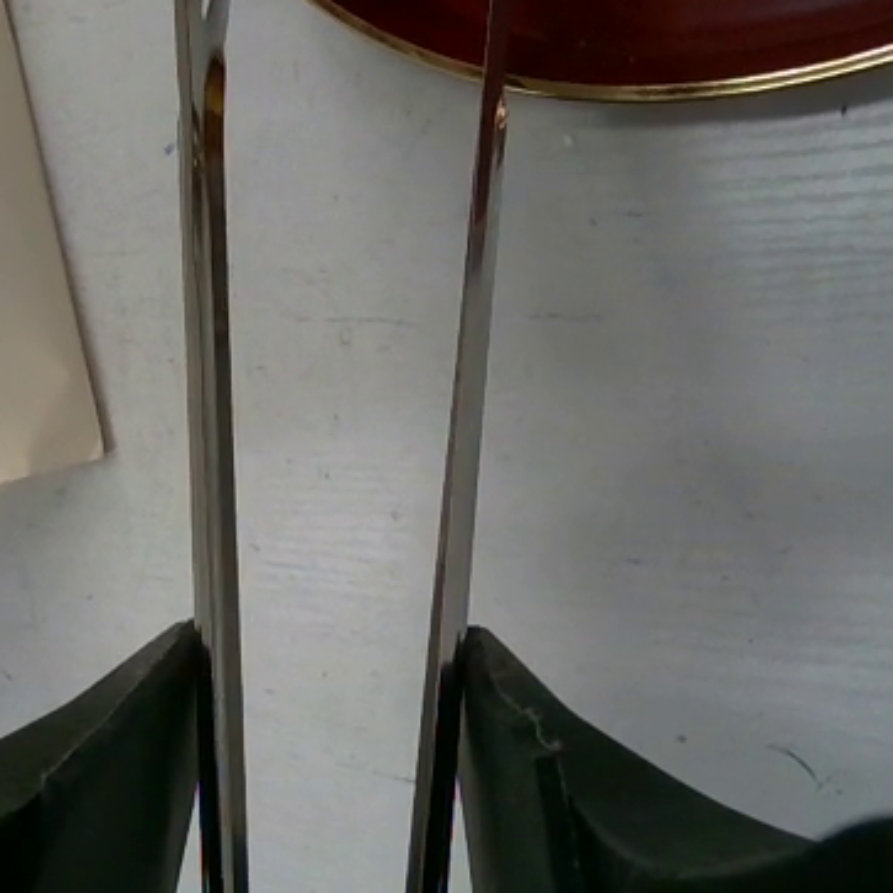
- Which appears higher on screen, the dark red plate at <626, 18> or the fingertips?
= the dark red plate at <626, 18>
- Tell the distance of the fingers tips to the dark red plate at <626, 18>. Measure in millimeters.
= 139
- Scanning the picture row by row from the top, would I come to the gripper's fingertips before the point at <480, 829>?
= yes
